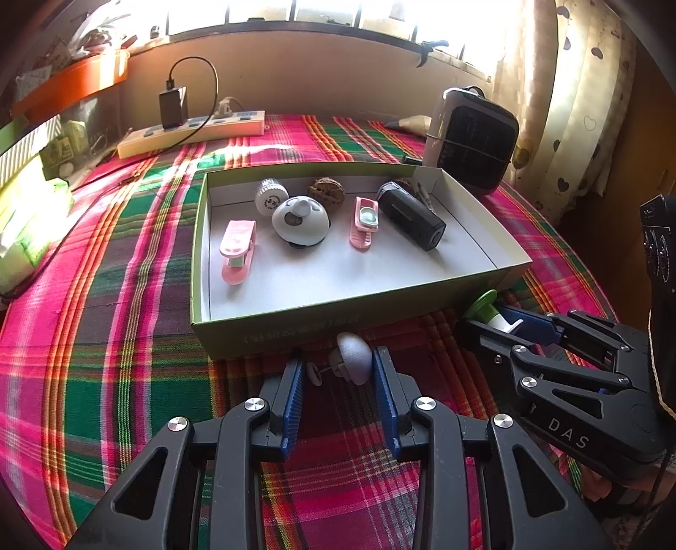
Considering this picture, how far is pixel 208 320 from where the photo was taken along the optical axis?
0.427ft

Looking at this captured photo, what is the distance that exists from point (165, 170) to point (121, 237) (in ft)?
0.425

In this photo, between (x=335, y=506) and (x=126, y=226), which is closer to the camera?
(x=335, y=506)

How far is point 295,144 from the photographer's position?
32.1 cm

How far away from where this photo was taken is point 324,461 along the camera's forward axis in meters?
0.103

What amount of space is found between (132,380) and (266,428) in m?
0.099

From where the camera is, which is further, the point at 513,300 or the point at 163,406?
the point at 513,300

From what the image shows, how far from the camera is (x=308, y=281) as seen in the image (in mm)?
166

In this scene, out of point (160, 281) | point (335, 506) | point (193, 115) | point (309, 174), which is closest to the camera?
point (335, 506)

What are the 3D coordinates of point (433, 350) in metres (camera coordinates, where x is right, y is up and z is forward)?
(0.058, -0.039, 0.149)

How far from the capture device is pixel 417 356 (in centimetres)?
14.5

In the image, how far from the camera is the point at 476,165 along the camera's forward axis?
0.269 metres

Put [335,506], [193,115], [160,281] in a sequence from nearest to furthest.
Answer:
[335,506] < [160,281] < [193,115]

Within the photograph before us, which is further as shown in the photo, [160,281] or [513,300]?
[513,300]

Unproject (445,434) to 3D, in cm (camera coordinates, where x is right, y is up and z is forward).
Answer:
(3.1, -4.2, 6.2)

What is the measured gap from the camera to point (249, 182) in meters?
0.198

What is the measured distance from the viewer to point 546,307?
19.3 cm

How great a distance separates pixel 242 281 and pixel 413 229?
0.137m

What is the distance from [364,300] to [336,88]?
55.3 cm

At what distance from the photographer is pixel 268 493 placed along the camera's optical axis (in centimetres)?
8.8

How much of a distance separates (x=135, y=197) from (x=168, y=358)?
20.3 centimetres

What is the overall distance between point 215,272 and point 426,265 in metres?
0.154

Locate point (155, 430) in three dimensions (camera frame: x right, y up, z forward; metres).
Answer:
(-0.093, -0.073, 0.093)
